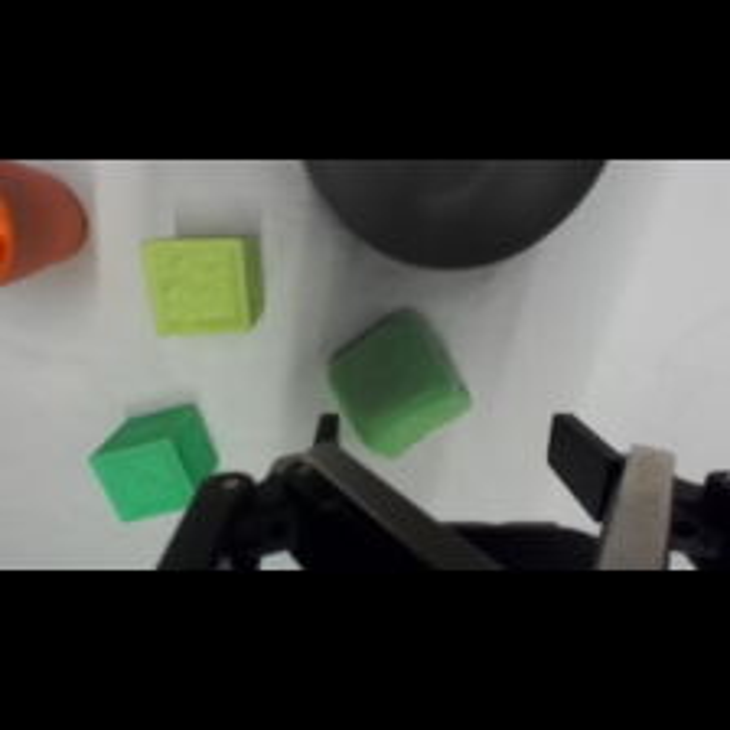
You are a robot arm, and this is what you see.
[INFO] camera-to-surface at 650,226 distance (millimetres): 286
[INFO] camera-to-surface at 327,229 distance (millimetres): 269
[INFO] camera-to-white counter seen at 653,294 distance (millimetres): 304
